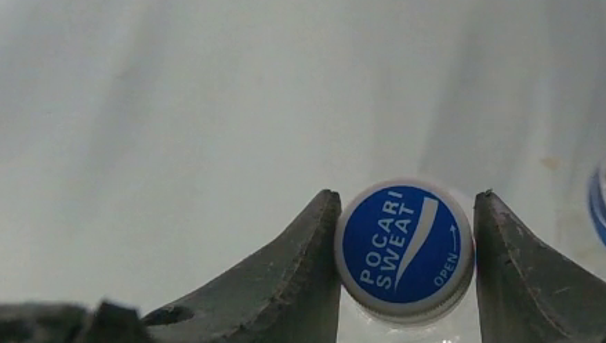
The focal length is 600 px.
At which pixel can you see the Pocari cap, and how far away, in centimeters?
<403, 245>, 12 centimeters
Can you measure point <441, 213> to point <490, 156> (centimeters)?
30 centimeters
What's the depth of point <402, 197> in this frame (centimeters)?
12 centimeters
